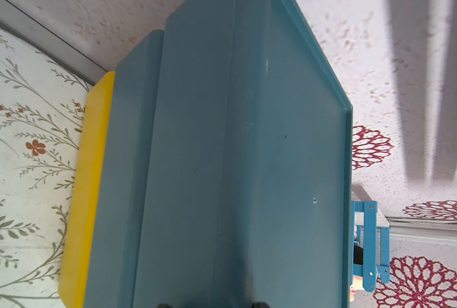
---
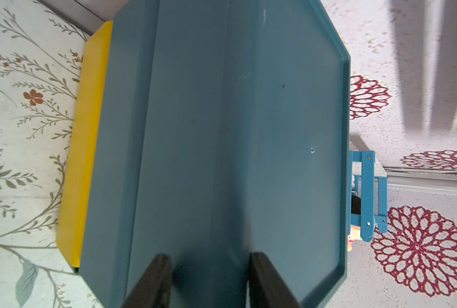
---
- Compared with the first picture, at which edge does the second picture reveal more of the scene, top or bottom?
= bottom
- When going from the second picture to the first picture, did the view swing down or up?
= up
